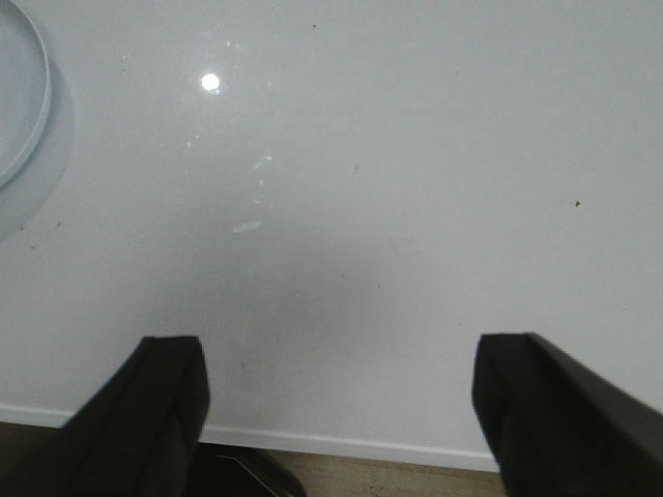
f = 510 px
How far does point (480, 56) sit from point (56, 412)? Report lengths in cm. About 36.8 cm apart.
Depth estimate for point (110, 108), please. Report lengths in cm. I'd say 35.9 cm.
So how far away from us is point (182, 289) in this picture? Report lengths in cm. Roughly 32.7 cm from the viewpoint.
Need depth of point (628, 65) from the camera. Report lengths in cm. Somewhere near 37.8 cm.
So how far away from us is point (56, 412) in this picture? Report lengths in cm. Around 30.5 cm.
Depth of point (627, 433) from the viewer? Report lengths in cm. It's roughly 7.3 cm from the lens.
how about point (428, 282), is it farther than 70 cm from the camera no
